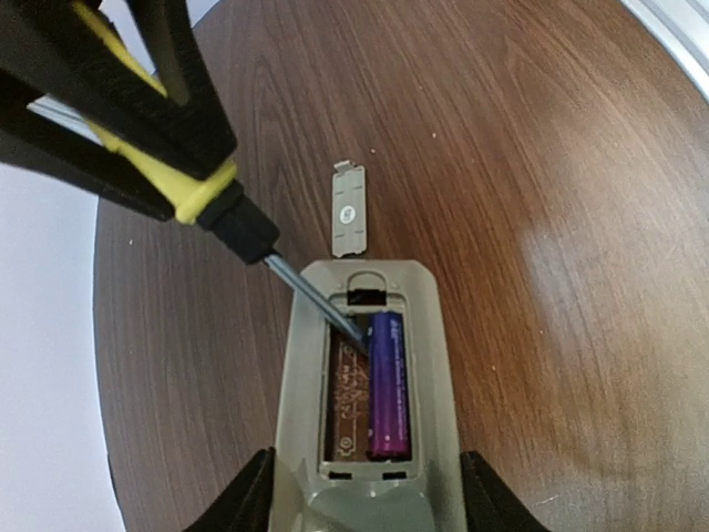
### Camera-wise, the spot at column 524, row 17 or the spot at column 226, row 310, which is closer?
spot at column 524, row 17

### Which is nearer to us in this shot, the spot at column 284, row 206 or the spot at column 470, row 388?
spot at column 470, row 388

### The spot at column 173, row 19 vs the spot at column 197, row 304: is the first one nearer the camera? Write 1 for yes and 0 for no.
1

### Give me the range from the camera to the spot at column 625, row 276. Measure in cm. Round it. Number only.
15

